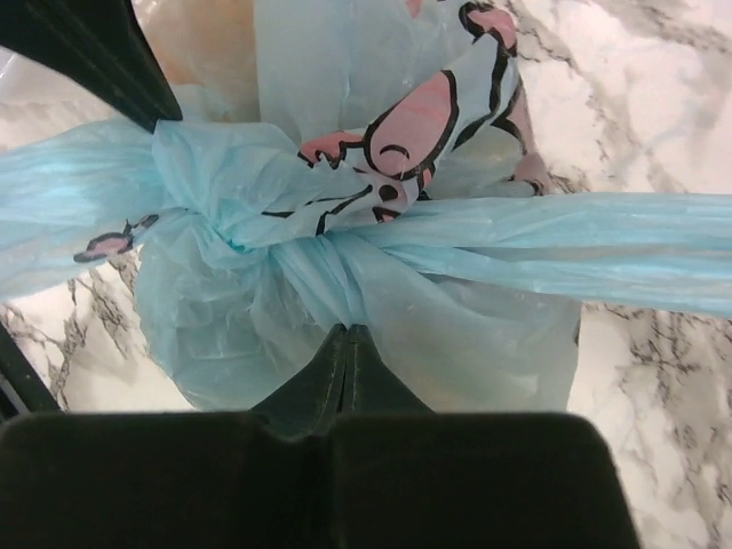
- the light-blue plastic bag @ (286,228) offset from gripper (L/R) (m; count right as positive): -0.018
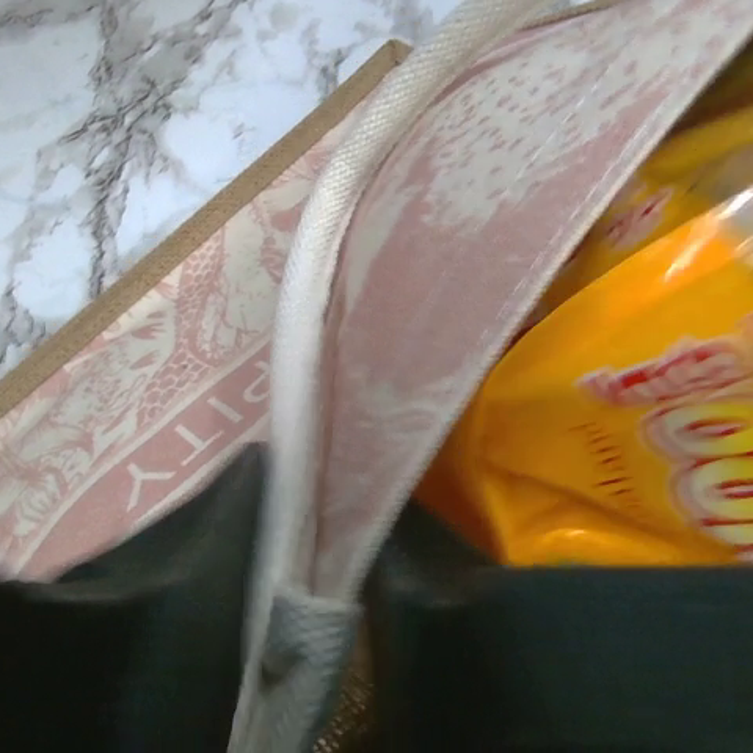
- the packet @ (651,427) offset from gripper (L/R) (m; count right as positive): 0.055
